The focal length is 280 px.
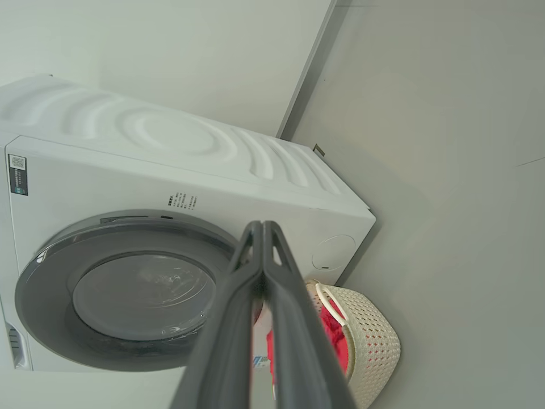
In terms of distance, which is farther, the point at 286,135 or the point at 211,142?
the point at 286,135

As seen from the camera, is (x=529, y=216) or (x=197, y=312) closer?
(x=529, y=216)

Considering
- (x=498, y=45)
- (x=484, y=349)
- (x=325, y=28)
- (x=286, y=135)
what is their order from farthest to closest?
(x=286, y=135) → (x=325, y=28) → (x=498, y=45) → (x=484, y=349)

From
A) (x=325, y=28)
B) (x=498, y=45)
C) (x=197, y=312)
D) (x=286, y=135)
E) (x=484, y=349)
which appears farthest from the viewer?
(x=286, y=135)

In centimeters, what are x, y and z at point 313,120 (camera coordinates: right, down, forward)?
(16.1, -34.1, 117.4)

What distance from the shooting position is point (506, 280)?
1.369 feet

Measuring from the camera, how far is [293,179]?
0.70 meters

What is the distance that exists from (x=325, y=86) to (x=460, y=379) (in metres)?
1.04

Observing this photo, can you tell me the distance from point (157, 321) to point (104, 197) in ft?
1.27

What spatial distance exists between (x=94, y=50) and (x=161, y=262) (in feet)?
2.35

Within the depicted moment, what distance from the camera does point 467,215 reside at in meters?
0.50

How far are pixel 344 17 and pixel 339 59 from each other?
4.87 inches

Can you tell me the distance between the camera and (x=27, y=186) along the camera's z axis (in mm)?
412

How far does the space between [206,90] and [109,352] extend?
844mm

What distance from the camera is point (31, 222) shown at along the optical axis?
44.0 cm

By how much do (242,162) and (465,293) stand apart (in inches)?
19.71

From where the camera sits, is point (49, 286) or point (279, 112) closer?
point (49, 286)

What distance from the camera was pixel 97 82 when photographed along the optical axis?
87.8cm

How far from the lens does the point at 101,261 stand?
50.6cm

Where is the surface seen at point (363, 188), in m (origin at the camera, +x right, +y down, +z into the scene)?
(0.241, -0.043, 0.772)

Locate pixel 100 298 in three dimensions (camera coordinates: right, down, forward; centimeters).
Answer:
(-38.4, 20.9, 58.3)

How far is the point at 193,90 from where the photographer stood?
3.152 feet

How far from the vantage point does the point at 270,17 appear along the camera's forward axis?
91.4cm
